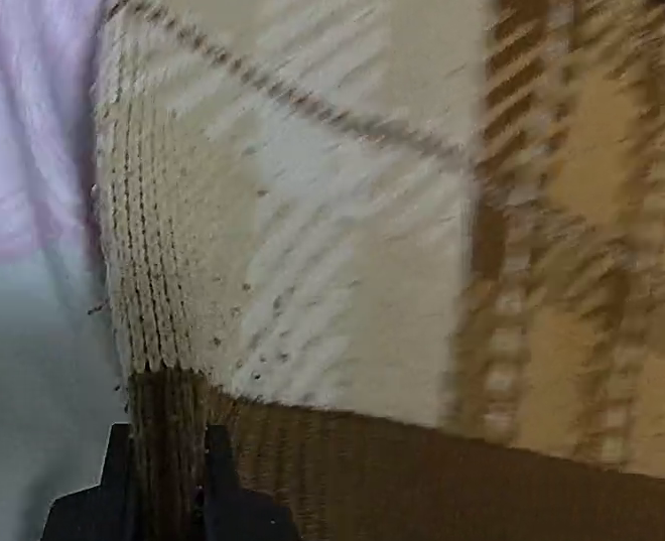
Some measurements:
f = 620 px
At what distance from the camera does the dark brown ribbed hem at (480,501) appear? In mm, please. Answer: approximately 185 mm
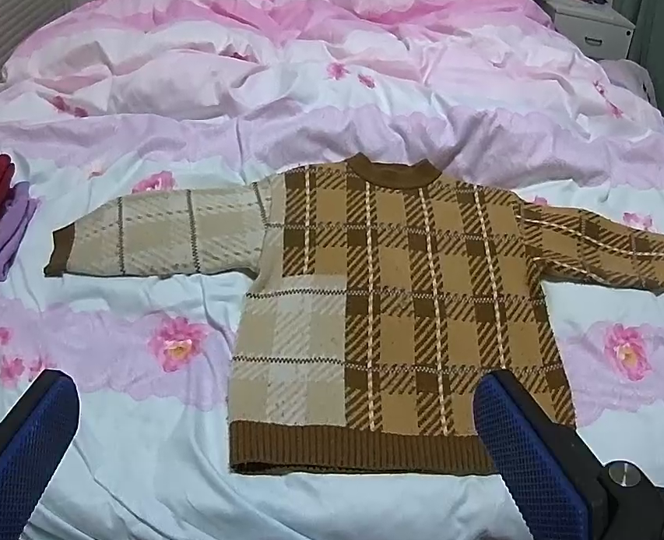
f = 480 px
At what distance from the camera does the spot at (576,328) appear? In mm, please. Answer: approximately 543 mm
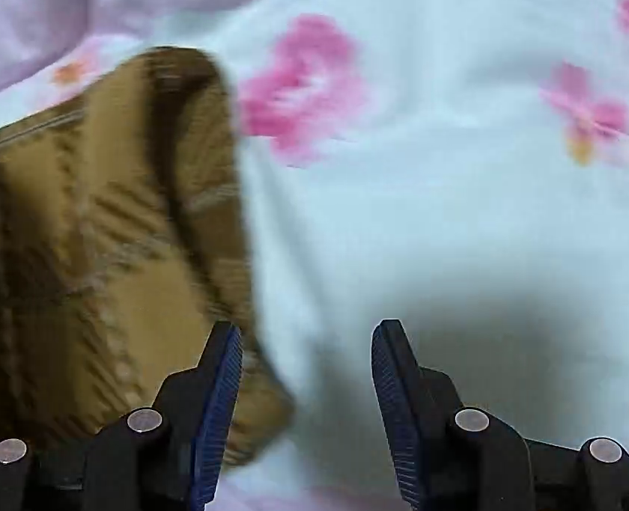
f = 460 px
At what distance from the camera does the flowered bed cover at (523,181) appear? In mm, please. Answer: approximately 155 mm
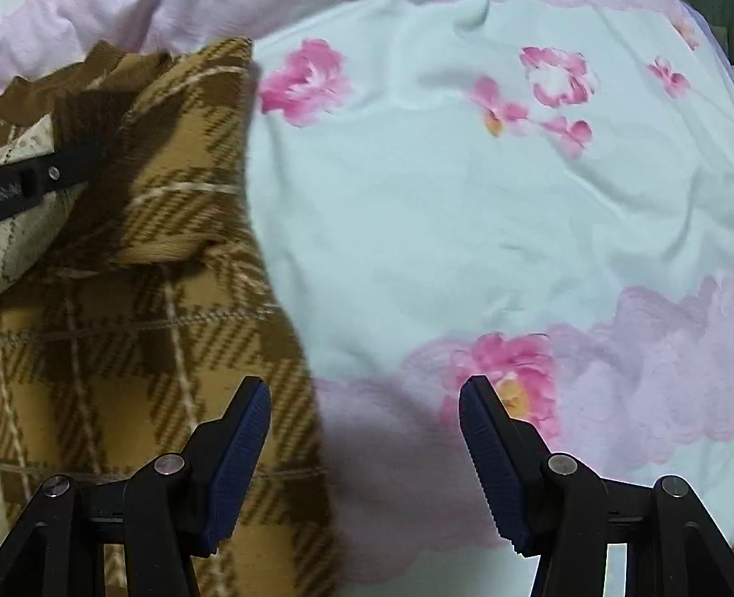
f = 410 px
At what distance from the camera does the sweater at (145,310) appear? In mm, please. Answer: approximately 221 mm
